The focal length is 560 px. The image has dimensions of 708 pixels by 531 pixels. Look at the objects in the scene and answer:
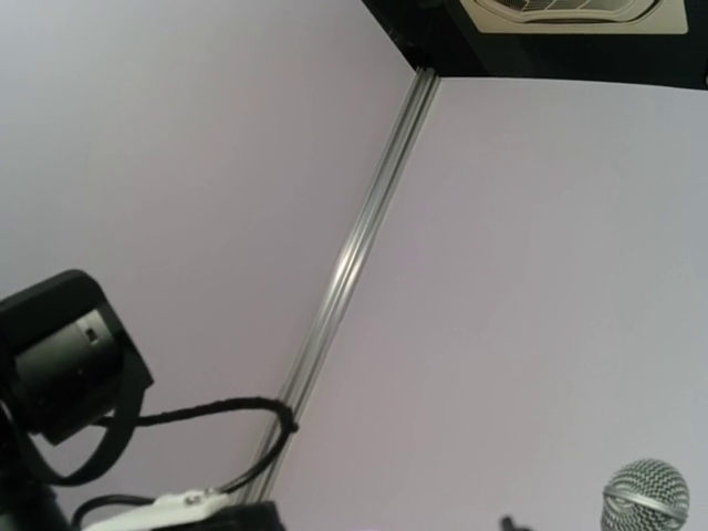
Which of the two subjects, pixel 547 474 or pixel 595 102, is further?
pixel 595 102

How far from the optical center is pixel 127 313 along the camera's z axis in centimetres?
61.0

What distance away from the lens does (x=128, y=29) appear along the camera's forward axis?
54.8 centimetres

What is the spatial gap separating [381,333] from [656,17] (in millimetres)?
1754

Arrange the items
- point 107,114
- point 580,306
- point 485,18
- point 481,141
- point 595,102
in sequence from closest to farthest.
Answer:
point 107,114, point 580,306, point 595,102, point 481,141, point 485,18

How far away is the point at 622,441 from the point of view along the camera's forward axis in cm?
56.6

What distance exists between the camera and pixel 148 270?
623mm

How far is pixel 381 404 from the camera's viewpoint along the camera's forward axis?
0.76m

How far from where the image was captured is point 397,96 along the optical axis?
0.92 m

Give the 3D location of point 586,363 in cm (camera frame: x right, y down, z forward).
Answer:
(27.7, 11.3, 62.3)

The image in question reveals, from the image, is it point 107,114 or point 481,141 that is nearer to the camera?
point 107,114

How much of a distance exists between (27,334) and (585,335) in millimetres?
591

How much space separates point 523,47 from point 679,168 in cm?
215.0

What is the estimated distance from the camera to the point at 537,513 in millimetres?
584

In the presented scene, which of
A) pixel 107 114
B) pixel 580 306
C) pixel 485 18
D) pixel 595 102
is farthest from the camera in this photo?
pixel 485 18

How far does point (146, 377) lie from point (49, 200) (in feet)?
1.18

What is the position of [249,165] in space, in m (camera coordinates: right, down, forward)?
(-0.126, -0.128, 0.708)

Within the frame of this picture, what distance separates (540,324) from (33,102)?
0.62 m

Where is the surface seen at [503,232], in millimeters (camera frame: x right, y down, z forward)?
(212, -45, 754)

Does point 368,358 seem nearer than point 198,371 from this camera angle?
No

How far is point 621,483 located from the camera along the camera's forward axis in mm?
288

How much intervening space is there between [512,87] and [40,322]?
0.79 meters

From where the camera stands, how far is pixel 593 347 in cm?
62.6
